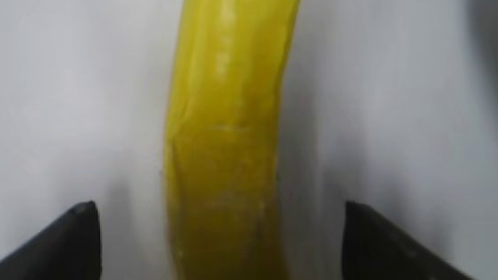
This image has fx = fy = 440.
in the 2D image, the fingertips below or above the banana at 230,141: below
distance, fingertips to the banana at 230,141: 2.6 centimeters
